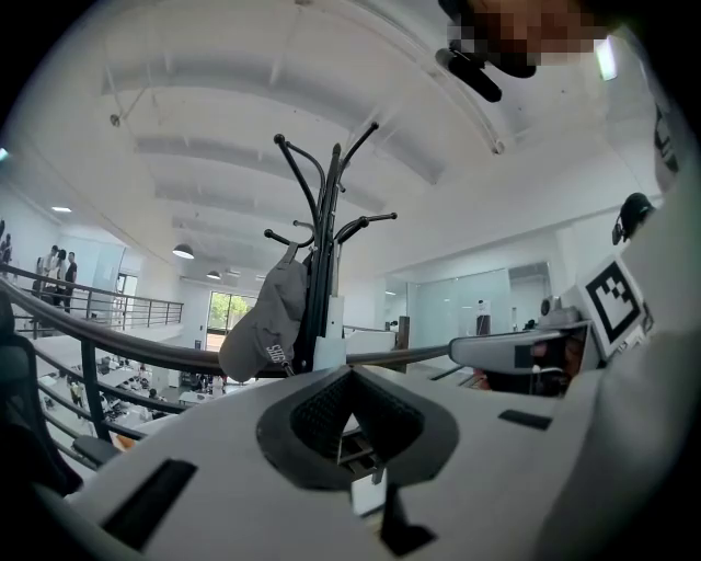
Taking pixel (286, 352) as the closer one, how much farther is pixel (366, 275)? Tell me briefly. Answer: 3.58 metres more distance.
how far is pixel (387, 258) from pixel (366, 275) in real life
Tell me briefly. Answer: They're about 0.75 metres apart.
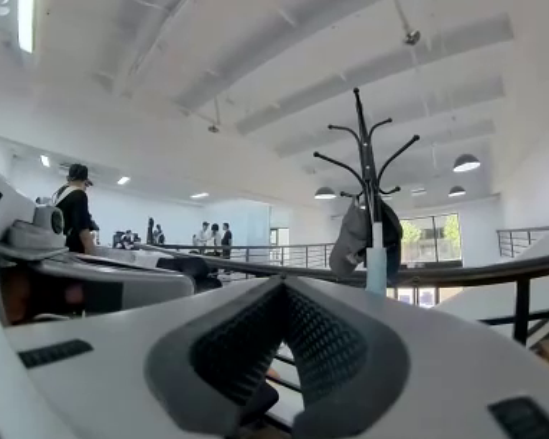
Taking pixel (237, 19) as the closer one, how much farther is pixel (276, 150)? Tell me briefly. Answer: 3.66 metres more distance.
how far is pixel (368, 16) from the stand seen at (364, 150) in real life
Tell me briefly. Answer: They're about 2.56 metres apart.
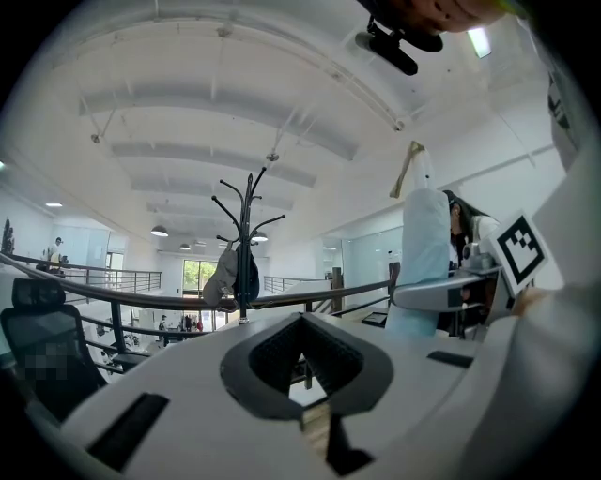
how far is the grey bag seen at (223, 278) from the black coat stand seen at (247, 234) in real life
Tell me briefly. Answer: They're about 0.24 metres apart.
